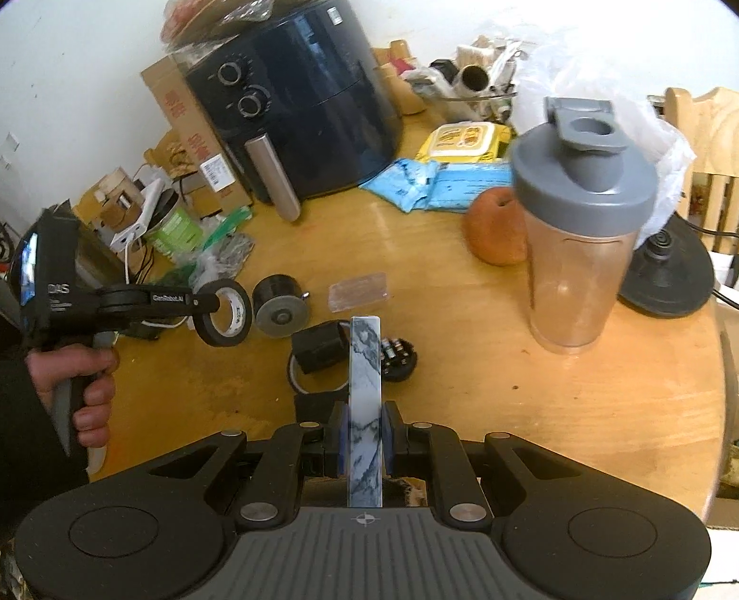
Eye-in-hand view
[request] At which pixel can you see the marbled slab, and how far away, in mm?
[reply] x=366, y=403, 127 mm
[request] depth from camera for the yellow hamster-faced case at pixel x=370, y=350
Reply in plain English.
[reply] I can't spot any yellow hamster-faced case.
[request] Say the depth of point x=571, y=358. Reply in plain English.
[reply] Seen from the camera, point x=571, y=358 lies at a depth of 269 mm.
